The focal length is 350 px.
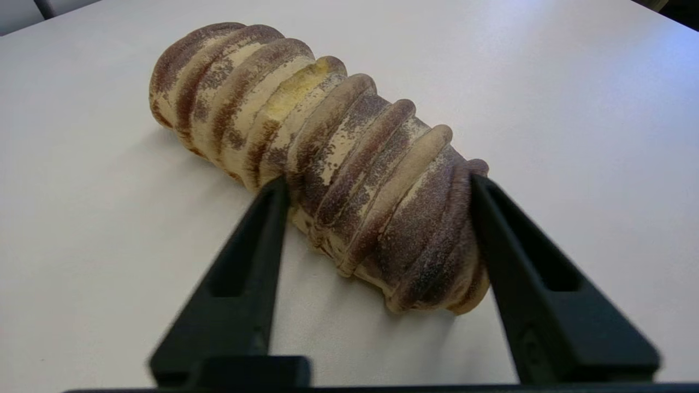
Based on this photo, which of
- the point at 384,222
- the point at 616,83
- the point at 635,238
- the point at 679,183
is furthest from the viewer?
the point at 616,83

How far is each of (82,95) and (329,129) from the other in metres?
0.130

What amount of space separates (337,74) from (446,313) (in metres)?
0.102

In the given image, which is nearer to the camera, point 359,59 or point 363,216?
point 363,216

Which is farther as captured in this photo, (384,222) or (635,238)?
(635,238)

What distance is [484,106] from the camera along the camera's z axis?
0.208m

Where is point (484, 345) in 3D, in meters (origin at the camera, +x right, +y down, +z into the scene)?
(0.049, 0.055, 0.133)

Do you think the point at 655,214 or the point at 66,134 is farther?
the point at 655,214

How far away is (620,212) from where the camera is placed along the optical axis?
0.182 meters

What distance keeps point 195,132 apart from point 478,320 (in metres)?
0.132

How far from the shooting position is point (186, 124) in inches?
5.37

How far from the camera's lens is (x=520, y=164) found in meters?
0.188

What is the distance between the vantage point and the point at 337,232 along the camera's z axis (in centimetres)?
11.7

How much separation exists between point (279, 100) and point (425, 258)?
7.4 centimetres

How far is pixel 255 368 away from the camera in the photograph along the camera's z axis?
0.201ft

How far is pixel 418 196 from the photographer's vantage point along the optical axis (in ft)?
0.365

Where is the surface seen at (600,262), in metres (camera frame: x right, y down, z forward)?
(0.115, 0.029, 0.163)

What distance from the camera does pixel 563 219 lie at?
173 millimetres

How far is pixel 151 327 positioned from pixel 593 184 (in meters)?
0.217

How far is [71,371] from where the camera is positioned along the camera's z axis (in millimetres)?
107

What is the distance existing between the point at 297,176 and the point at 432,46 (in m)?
0.163

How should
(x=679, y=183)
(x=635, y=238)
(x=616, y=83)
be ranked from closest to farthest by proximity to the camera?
(x=635, y=238), (x=679, y=183), (x=616, y=83)

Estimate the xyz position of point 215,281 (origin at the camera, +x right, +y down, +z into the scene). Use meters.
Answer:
(-0.034, 0.020, 0.085)
